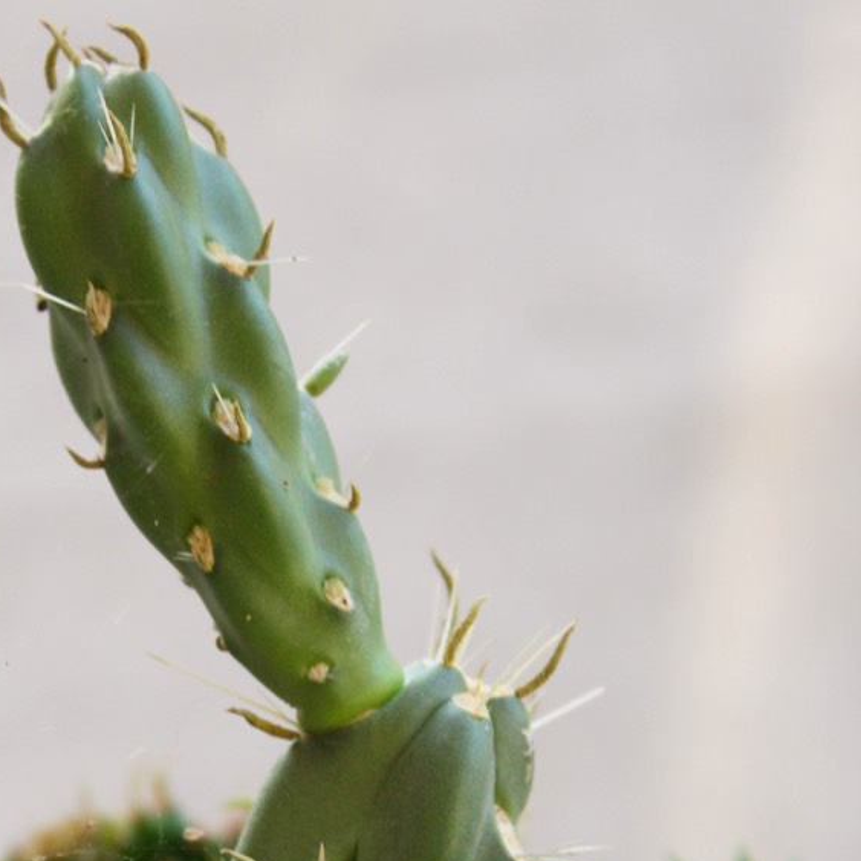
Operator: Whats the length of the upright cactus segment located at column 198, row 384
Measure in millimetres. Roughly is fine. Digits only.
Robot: 65
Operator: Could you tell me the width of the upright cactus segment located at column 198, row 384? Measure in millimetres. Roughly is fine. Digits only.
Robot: 18
